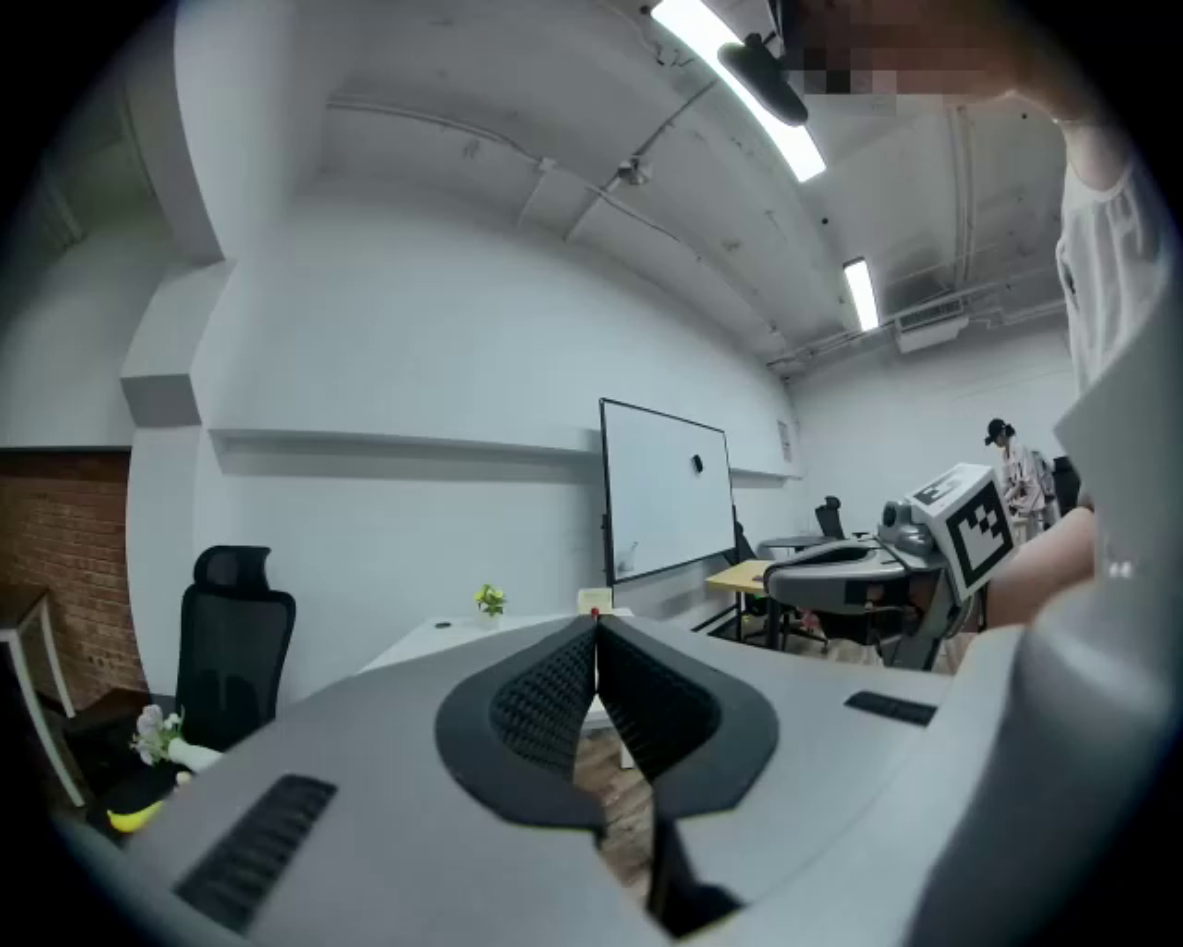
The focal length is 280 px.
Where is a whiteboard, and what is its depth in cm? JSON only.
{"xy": [664, 491], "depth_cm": 153.2}
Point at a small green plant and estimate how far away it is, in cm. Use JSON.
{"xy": [490, 602], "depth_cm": 87.7}
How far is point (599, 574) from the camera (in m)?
1.576
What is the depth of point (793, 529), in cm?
329.1
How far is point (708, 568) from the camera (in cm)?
215.8
